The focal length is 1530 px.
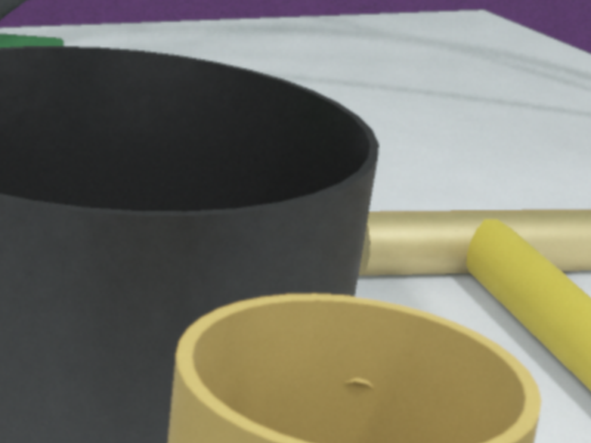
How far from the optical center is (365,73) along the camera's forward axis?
93.2 cm

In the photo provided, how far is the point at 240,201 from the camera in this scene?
57.0 cm

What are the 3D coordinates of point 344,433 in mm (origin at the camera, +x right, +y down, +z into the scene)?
(11, 47, 339)

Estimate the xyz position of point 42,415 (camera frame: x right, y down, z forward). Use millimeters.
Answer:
(-72, 55, 433)

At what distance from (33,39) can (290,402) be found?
0.484m

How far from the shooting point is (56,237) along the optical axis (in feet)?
1.349

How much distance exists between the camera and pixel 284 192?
555 mm

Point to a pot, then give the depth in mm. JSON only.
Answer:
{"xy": [21, 291], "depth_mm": 419}

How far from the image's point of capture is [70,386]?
1.405ft

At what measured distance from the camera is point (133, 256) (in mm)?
414

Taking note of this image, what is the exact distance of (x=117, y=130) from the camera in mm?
573

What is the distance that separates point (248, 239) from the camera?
0.426 m
